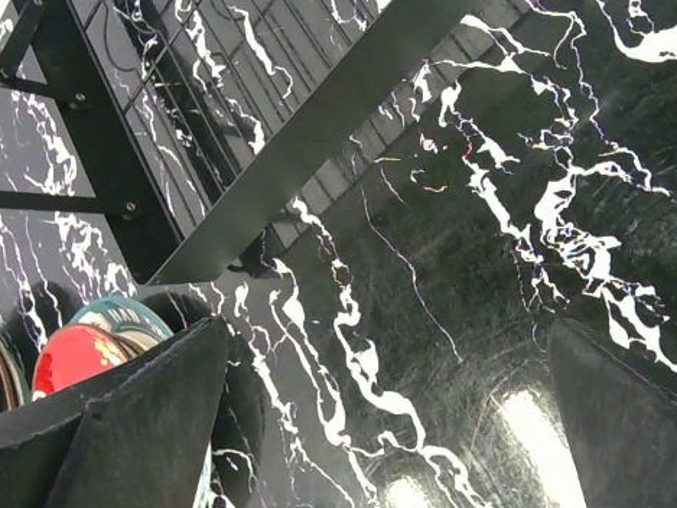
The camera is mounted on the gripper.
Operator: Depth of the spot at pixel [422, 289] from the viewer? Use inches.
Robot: 11.9
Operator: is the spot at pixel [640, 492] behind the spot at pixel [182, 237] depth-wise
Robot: No
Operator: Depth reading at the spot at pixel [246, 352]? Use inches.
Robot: 15.1
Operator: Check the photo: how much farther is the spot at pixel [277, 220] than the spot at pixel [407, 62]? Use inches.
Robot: 3.5
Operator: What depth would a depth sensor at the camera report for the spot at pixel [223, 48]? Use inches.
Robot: 15.5
